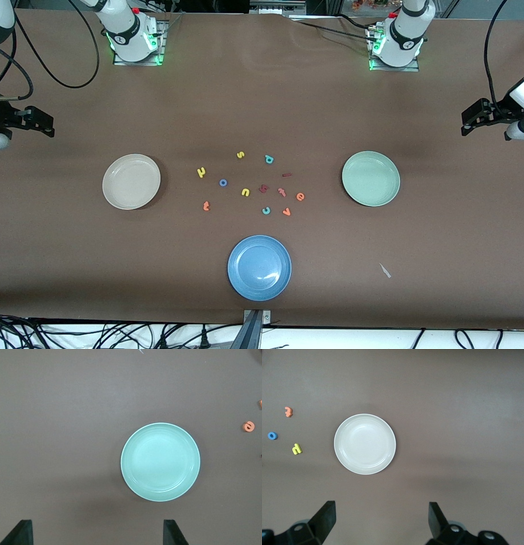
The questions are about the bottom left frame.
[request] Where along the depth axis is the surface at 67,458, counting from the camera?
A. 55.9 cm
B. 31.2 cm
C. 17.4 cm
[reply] A.
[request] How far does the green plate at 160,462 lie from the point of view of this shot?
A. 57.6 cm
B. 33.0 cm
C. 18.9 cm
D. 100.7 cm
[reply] A.
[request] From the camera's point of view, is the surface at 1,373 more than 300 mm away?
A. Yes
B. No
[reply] A.
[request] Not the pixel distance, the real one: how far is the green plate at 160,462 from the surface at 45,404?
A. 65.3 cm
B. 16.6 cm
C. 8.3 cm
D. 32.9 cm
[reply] D.
